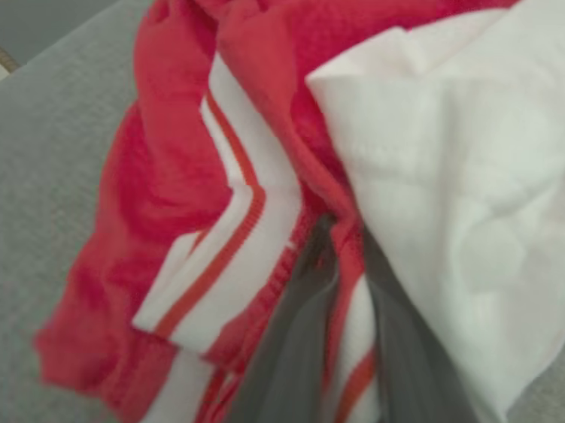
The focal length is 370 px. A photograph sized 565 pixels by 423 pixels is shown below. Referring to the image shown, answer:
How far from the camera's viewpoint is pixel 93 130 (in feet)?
0.41

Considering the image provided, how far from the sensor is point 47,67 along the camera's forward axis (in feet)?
0.45

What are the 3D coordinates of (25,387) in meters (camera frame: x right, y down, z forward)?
(-0.063, 0.043, 0.098)

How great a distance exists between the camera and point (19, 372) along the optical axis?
3.93 inches

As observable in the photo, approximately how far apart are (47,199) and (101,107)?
0.03m

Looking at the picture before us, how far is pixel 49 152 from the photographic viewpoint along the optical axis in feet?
0.40

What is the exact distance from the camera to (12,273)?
0.11 metres

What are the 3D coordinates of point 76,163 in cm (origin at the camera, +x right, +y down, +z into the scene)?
(-6.2, -1.5, 12.1)

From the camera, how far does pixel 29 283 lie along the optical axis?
10.8cm

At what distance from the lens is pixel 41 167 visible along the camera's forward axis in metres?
0.12

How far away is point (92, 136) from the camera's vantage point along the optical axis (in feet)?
0.41

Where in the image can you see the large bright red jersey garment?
[499, 170]
